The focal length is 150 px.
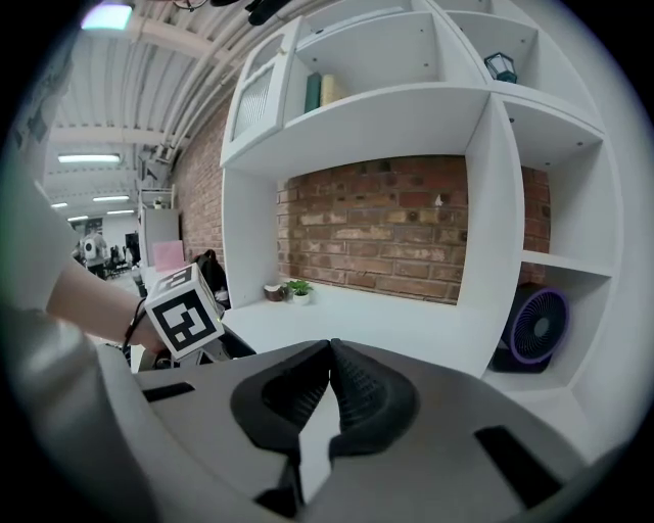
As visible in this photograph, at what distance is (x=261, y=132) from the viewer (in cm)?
29.7

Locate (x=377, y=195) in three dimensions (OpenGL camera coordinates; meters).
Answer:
(0.166, 0.242, -0.518)

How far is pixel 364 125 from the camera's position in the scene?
0.272 m

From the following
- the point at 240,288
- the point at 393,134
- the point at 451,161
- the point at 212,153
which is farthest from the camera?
the point at 212,153

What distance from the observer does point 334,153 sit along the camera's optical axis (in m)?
0.413

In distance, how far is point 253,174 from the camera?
1.728 feet

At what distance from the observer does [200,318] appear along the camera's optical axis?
4.97 inches

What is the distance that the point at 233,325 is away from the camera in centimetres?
43.1

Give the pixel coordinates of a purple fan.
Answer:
[536,328]

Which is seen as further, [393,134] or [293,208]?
[293,208]

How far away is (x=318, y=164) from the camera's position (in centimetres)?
49.1

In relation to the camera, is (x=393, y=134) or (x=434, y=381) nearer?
(x=434, y=381)

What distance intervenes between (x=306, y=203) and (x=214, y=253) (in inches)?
27.72

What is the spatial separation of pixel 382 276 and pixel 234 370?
55.1 cm

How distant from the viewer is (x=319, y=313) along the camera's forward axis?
1.739 ft

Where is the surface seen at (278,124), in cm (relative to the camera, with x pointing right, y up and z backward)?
(-12.1, 31.8, -27.3)

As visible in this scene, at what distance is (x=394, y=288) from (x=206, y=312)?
0.547m

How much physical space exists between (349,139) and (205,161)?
70.02 inches
